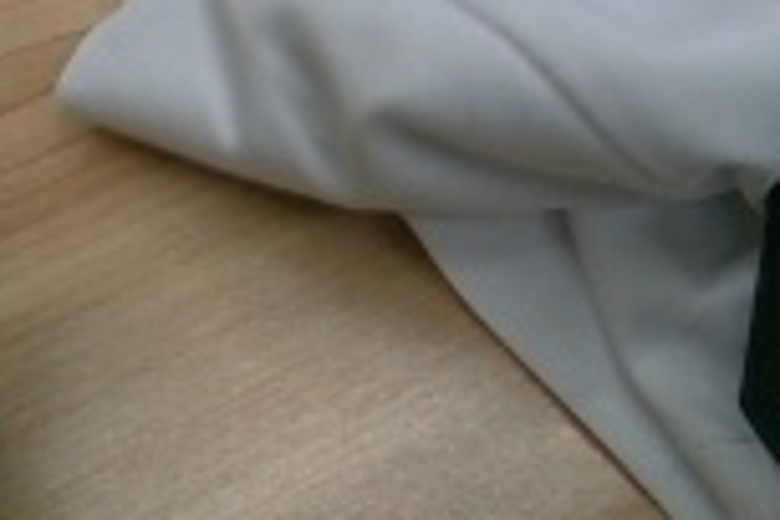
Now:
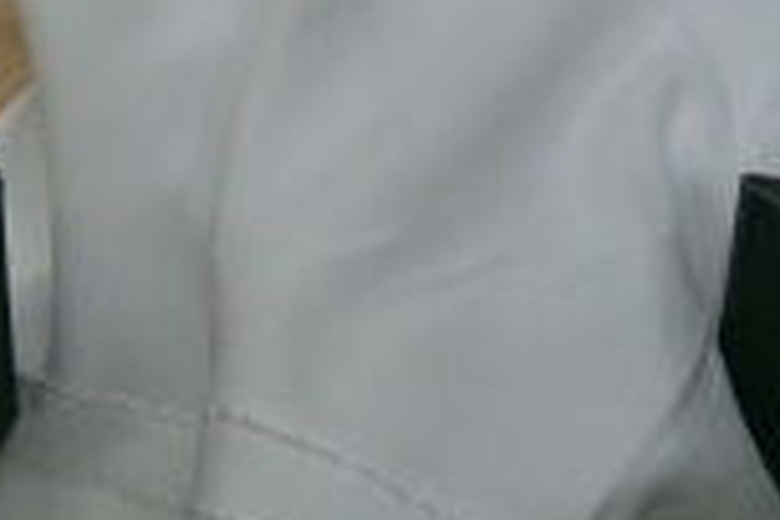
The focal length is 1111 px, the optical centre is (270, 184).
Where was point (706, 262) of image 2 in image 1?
out of view
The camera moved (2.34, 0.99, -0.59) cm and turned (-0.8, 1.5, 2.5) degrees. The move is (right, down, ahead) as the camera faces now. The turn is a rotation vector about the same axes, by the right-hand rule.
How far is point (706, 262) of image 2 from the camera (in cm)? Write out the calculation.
Match in image 1: out of view, so can't triangulate
Estimated depth: about 9.7 cm
